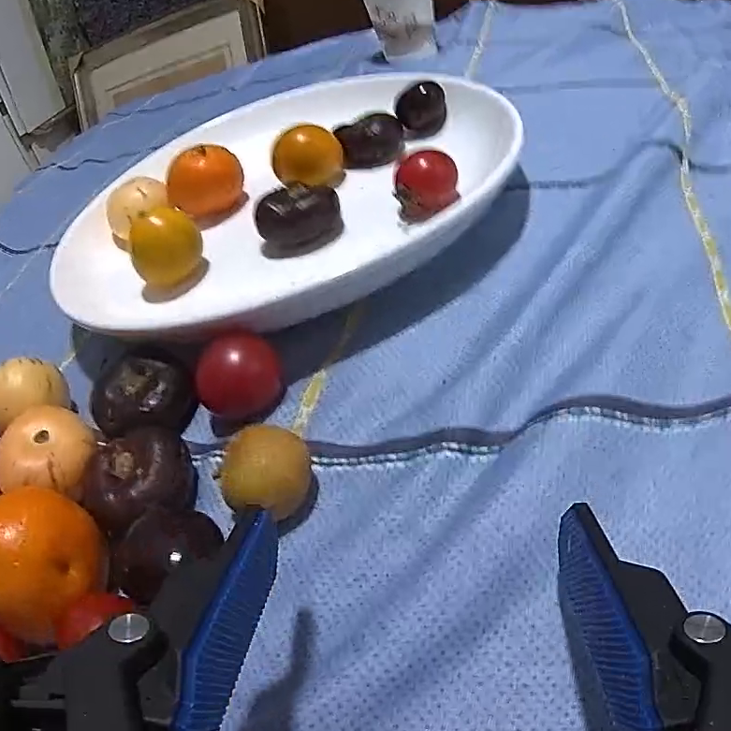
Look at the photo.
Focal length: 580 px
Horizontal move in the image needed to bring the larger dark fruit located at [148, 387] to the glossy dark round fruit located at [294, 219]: right.
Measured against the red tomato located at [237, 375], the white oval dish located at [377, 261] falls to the right in the image.
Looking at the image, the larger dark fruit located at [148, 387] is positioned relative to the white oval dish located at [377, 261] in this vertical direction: down.
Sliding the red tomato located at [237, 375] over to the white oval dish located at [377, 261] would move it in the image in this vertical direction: up.
